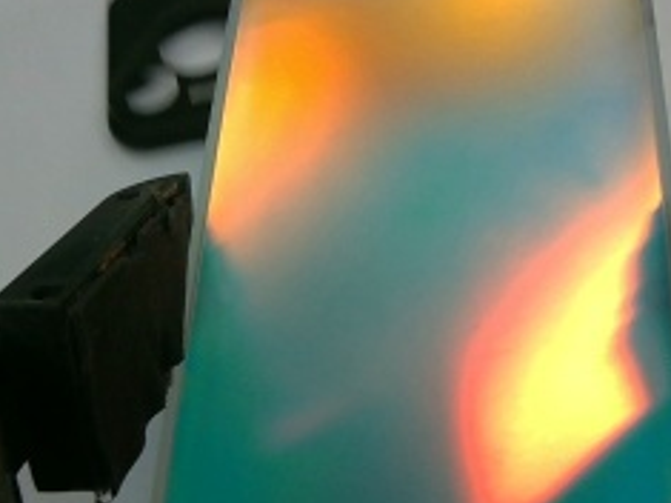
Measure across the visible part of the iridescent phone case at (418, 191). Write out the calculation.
Real span: about 7.0 cm
Opposite edges: (207, 191), (666, 191)
Span in the image = 666 - 207 = 459 px
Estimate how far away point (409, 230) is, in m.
0.093
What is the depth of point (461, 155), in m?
0.096
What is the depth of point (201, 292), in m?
0.093
